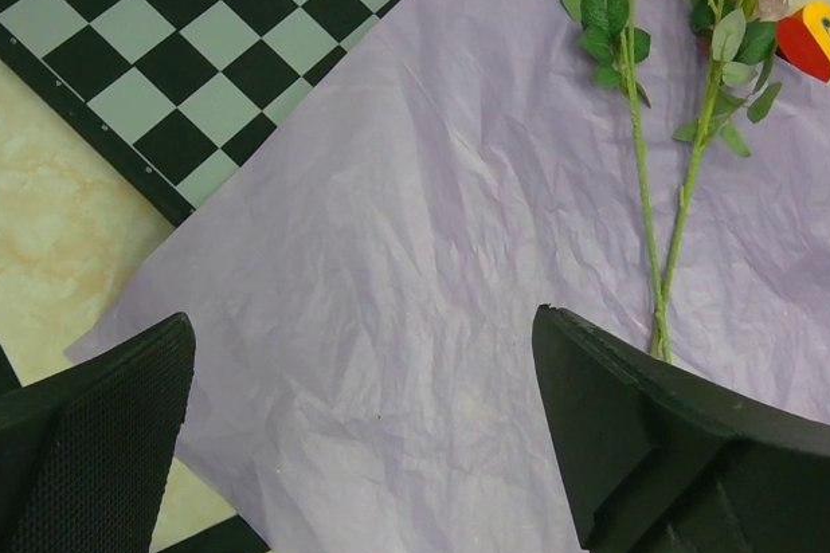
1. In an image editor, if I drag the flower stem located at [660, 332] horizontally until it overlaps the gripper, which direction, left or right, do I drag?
left
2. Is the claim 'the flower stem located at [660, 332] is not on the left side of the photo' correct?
yes
